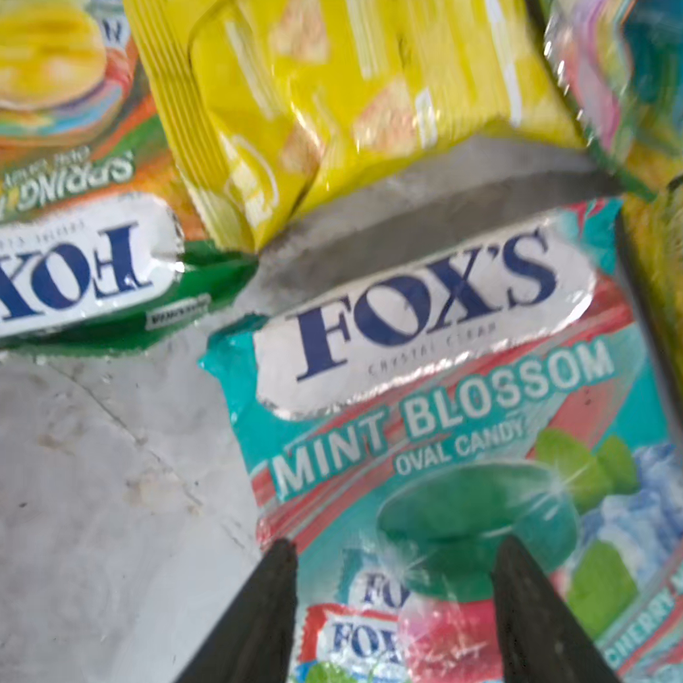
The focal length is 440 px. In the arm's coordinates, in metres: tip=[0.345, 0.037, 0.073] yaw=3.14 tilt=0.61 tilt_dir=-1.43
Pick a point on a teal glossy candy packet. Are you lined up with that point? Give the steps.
Teal glossy candy packet: pixel (448, 415)
Where the gripper would land if lowered straight down: (408, 526)
Gap right in the picture ≈ 0.011 m
Gap up in the picture ≈ 0.027 m
Picture right, in the arm's axes = (cos(yaw), sin(yaw)) = (cos(3.14), sin(3.14)) = (-1.000, 0.002)
Picture up, in the arm's axes = (-sin(yaw), cos(yaw)) = (-0.002, -1.000)
Move = gap right * picture right + gap up * picture up = 0.011 * (-1.000, 0.002) + 0.027 * (-0.002, -1.000) = (-0.011, -0.027) m
Goal = tip + move = (0.345, 0.037) + (-0.011, -0.027) = (0.334, 0.010) m
Distance to move = sqrt((-0.011)^2 + (-0.027)^2) = 0.029 m
Lined up (within 0.02 m)? 0.029 >= 0.02, so no
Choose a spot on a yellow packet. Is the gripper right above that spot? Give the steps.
Yellow packet: pixel (338, 44)
Where the gripper would land if lowered straight down: (408, 526)
Gap right in the picture ≈ -0.018 m
Gap up in the picture ≈ 0.120 m
Picture right, in the arm's axes = (cos(yaw), sin(yaw)) = (cos(3.14), sin(3.14)) = (-1.000, 0.002)
Picture up, in the arm's axes = (-sin(yaw), cos(yaw)) = (-0.002, -1.000)
Move = gap right * picture right + gap up * picture up = -0.018 * (-1.000, 0.002) + 0.120 * (-0.002, -1.000) = (0.018, -0.120) m
Goal = tip + move = (0.345, 0.037) + (0.018, -0.120) = (0.363, -0.083) m
Distance to move = sqrt(0.018^2 + (-0.120)^2) = 0.121 m
Lined up (within 0.02 m)? 0.121 >= 0.02, so no
